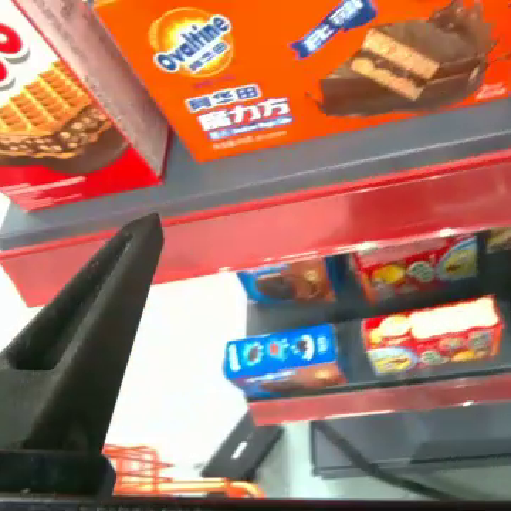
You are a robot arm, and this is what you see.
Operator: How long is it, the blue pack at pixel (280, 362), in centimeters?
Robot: 13 centimeters.
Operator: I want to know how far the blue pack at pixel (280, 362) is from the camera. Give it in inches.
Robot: 21 inches.
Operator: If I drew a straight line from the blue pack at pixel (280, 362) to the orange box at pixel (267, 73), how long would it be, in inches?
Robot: 15 inches.
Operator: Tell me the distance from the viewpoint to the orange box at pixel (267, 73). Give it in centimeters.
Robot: 21 centimeters.
